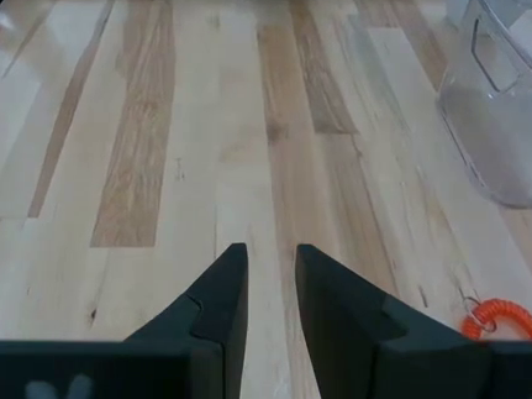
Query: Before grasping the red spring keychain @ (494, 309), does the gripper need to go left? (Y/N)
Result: N.
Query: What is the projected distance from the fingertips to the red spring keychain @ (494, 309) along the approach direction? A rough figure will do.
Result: Roughly 11 centimetres ahead of the tips.
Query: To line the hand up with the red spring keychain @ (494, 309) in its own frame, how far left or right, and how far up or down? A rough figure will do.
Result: Move 15 centimetres to the right and 10 centimetres down.
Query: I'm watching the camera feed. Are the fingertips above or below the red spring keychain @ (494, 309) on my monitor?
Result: In the image, the fingertips are above the red spring keychain @ (494, 309).
